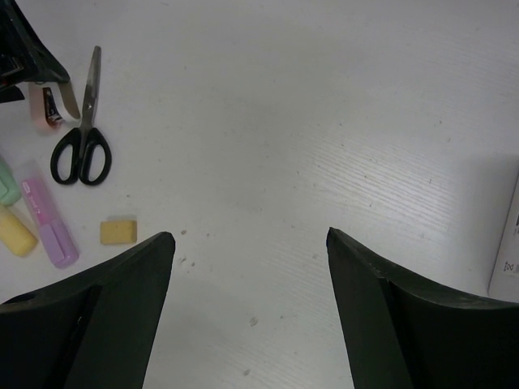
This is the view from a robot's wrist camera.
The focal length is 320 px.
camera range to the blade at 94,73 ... 34.4 centimetres.
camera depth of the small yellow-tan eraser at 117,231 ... 30.9 centimetres.
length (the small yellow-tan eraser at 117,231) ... 3.5 centimetres.
